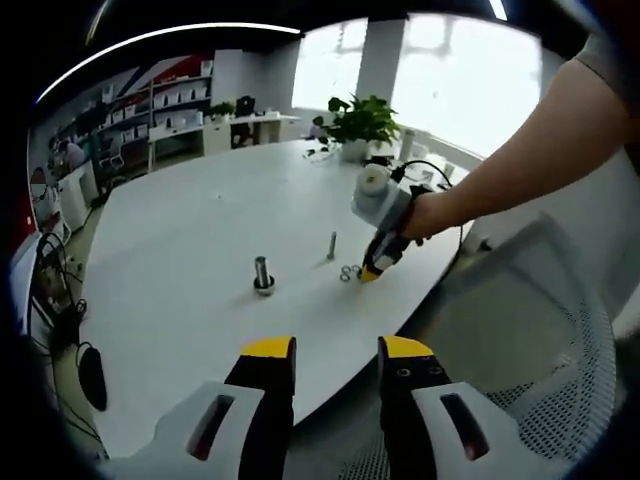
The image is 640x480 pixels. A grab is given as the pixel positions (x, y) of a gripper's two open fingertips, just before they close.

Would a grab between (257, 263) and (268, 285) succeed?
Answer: Yes

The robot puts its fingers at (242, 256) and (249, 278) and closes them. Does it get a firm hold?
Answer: No

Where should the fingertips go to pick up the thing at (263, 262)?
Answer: [[249, 278], [275, 272]]

